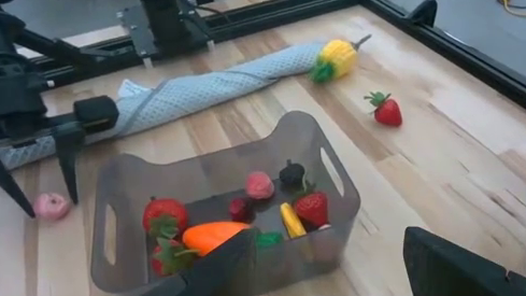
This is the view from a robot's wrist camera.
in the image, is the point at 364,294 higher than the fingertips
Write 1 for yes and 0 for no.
0.
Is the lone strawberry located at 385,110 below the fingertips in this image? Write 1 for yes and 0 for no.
0.
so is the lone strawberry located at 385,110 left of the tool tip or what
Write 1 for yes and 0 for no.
0
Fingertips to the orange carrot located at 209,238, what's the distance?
Around 20.9 cm, I'd say.
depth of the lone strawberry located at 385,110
The lone strawberry located at 385,110 sits about 42.2 cm away.
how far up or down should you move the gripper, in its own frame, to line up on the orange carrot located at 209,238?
In the end effector's frame, the vertical correction needed to align with the orange carrot located at 209,238 is 9.5 cm down.
